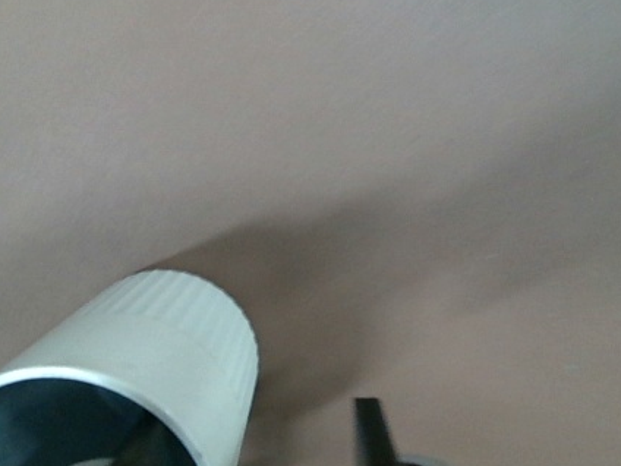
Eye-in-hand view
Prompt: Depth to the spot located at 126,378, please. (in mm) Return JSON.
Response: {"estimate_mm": 143}

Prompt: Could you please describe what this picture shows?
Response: A white cylindrical object with a ridged end and a dark opening sits at the lower left against a plain, shadowed greyish-beige surface, with a small dark piece at the bottom edge.

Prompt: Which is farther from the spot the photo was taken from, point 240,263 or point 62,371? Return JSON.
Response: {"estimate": "point 240,263"}

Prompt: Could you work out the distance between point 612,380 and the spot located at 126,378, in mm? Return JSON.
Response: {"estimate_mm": 207}

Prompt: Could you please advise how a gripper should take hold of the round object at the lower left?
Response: Gently, around its curved sides.

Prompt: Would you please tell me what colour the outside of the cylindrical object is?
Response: The outside of the cylindrical object is white.

